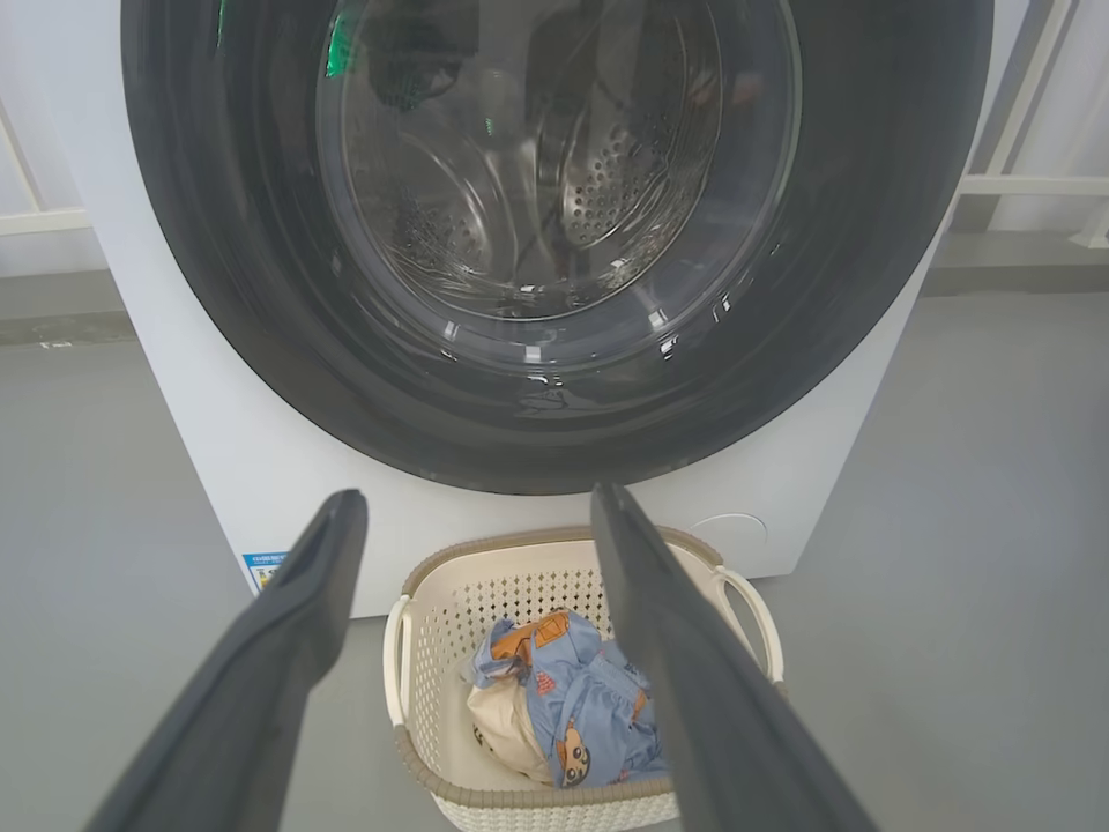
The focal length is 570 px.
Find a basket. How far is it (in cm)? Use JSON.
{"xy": [518, 576], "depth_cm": 54.4}
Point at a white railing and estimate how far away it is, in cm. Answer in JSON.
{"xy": [999, 180], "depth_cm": 122.4}
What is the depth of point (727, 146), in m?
0.387
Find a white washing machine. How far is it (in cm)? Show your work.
Location: (518, 235)
Opposite edges: (127, 307), (909, 307)
Size in pixels = 909 − 127 = 782 px
True size ≈ 57.1 cm
Distance from the camera = focal length × true size ÷ size in pixels = 570 × 57.1 ÷ 782 = 41.6 cm
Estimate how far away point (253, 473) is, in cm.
46.7
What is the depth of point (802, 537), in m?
0.583
